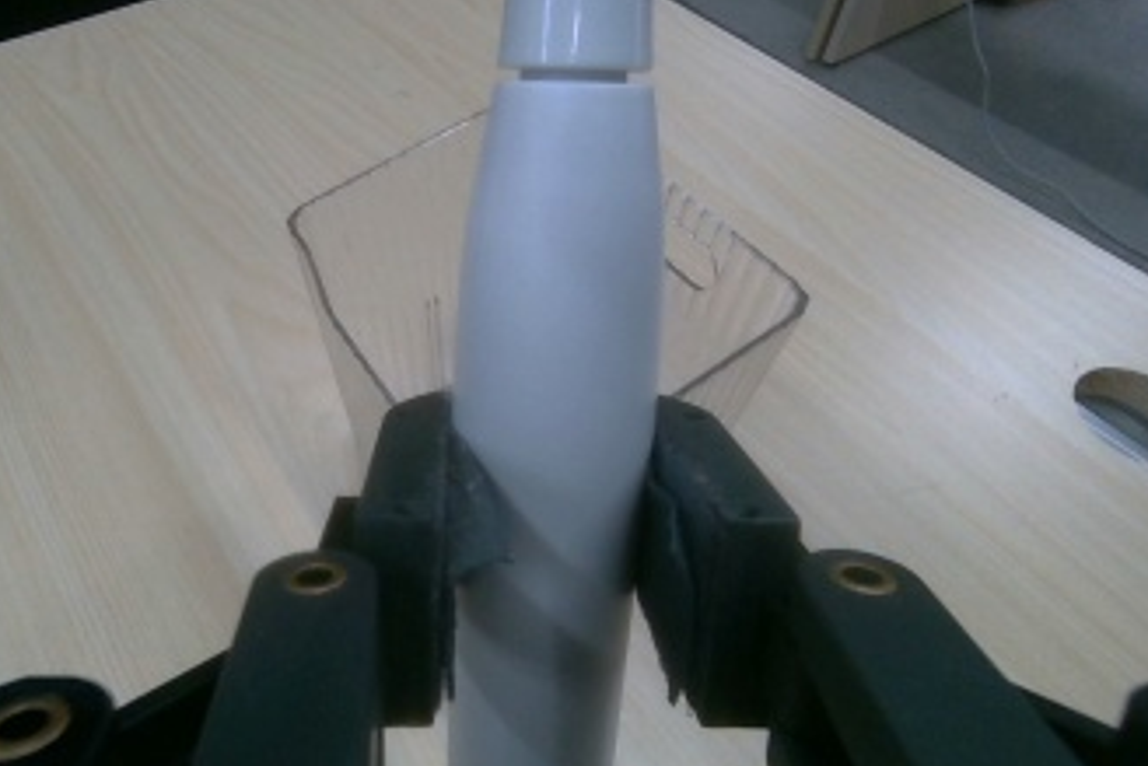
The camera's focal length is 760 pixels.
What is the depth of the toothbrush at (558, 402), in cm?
8.7
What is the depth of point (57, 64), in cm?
44.1
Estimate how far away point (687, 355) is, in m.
0.22
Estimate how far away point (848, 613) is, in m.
0.06
